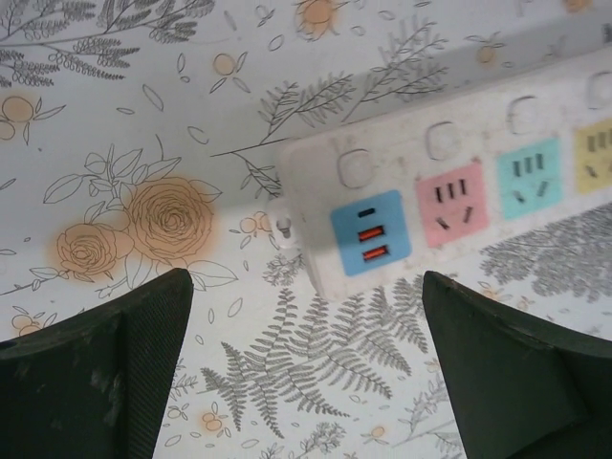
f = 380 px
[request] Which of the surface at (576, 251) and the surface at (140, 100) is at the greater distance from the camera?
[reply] the surface at (576, 251)
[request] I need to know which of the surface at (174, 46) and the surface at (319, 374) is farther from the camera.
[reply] the surface at (319, 374)
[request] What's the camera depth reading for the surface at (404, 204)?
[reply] ~6.8 inches
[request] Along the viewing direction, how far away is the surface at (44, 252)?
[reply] ~6.9 inches
